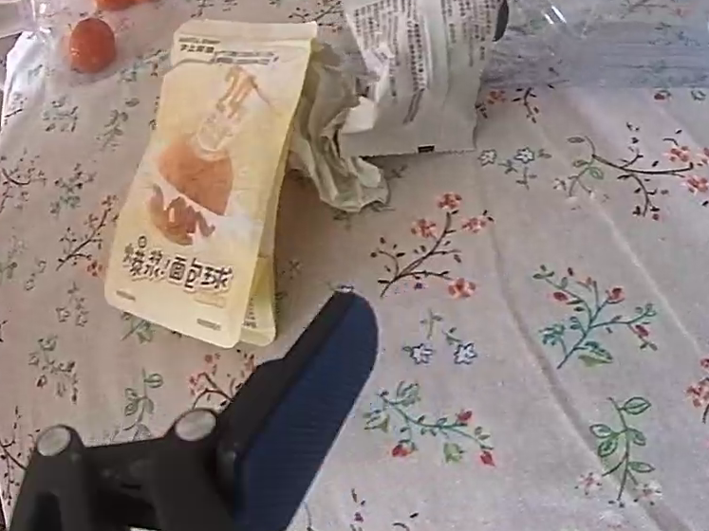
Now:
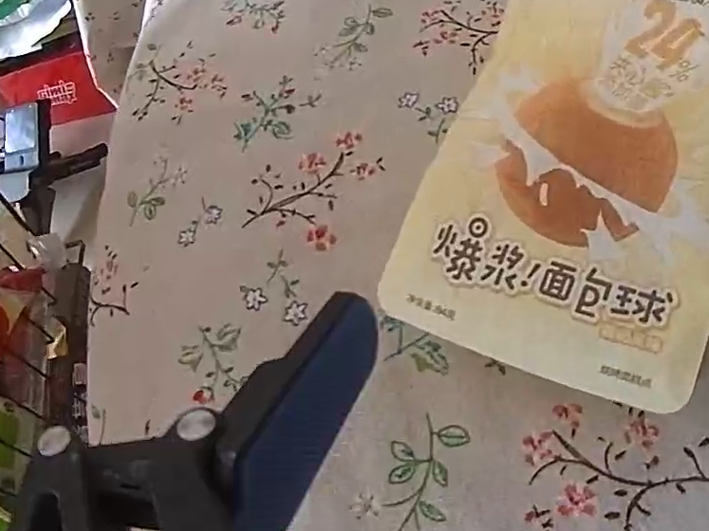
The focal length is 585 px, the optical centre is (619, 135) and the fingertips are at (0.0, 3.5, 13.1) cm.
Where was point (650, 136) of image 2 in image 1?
[220, 165]
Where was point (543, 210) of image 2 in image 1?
[171, 225]
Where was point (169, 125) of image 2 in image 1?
[16, 213]
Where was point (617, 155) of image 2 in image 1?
[205, 181]
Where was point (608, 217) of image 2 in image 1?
[201, 223]
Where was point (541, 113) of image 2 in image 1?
[169, 162]
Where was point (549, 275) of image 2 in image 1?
[173, 265]
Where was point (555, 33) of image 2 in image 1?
[181, 105]
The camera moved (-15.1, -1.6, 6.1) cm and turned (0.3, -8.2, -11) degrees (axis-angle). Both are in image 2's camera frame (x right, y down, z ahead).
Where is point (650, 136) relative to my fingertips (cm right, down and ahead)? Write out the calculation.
Same point in image 1: (220, 165)
Lens distortion: too large to triangulate
Estimated depth ≈ 17.4 cm
Right of the camera = (x - centre x) × depth / focal length = (650 - 619) × 17.4 / 585 = 0.9 cm
Down from the camera = (y - centre y) × depth / focal length = (136 - 135) × 17.4 / 585 = 0.0 cm
Offset = (right, down, depth) - fingertips = (0.9, 0.0, 17.4) - (0.0, 3.5, 13.1) = (0.9, -3.5, 4.3) cm
Would the fingertips close on that exact spot? no
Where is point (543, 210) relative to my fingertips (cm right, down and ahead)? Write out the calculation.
Same point in image 1: (171, 225)
Lens distortion: too large to triangulate
Estimated depth ≈ 16.7 cm
Right of the camera = (x - centre x) × depth / focal length = (543 - 619) × 16.7 / 585 = -2.2 cm
Down from the camera = (y - centre y) × depth / focal length = (210 - 135) × 16.7 / 585 = 2.1 cm
Offset = (right, down, depth) - fingertips = (-2.2, 2.1, 16.7) - (0.0, 3.5, 13.1) = (-2.2, -1.4, 3.6) cm
Would the fingertips close on that exact spot? no
